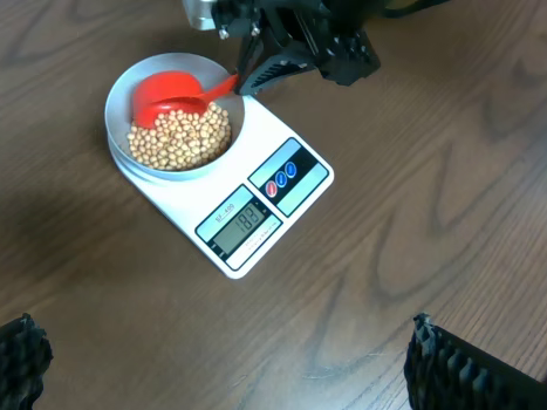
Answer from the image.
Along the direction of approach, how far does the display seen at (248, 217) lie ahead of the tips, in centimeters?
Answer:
25.4 cm
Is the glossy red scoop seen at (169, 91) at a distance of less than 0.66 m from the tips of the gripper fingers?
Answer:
yes
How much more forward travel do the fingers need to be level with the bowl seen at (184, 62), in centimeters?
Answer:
32.2 cm
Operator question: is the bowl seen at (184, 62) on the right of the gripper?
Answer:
no
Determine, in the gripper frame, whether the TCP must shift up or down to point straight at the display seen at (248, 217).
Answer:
down
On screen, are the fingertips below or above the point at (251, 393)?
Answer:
above
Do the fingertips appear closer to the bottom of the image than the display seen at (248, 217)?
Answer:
yes
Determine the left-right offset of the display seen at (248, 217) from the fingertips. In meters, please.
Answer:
right by 0.018 m
